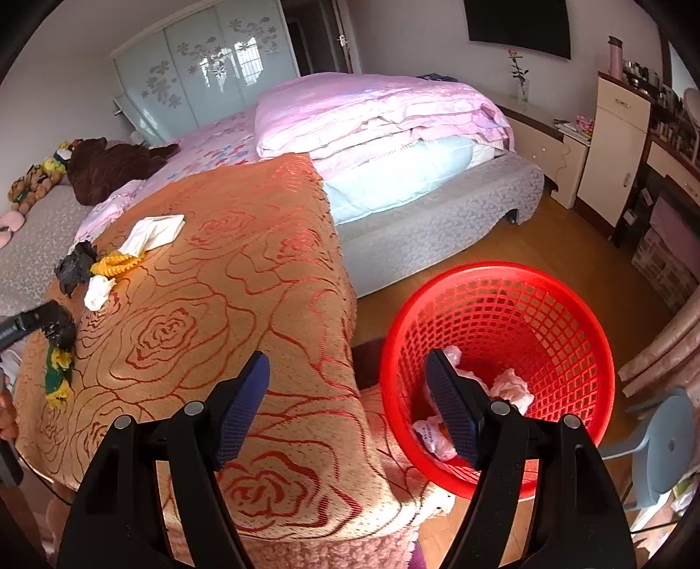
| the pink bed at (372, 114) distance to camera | 631mm. |
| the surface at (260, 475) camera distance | 109mm. |
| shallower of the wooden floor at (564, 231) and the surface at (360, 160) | The surface at (360, 160). |
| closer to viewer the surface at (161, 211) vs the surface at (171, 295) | The surface at (171, 295). |
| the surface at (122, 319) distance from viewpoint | 200mm. |
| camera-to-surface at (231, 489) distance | 103mm. |
